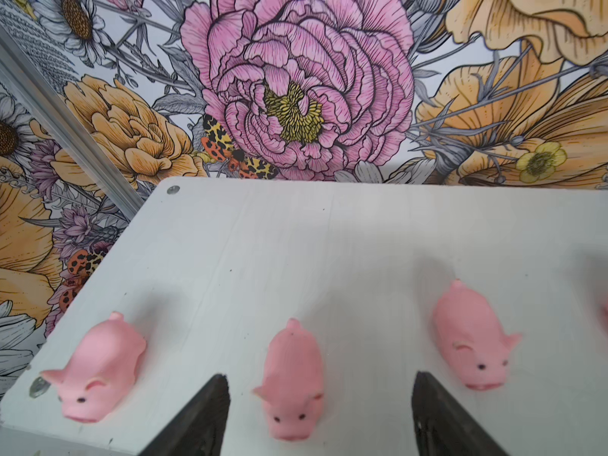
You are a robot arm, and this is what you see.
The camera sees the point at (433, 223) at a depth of 19.2 centimeters.
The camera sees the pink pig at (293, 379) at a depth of 11.8 centimeters.
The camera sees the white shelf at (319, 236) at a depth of 19.9 centimeters.
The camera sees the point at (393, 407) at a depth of 12.4 centimeters.
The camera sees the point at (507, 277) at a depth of 15.7 centimeters.
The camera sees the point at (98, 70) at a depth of 47.0 centimeters.
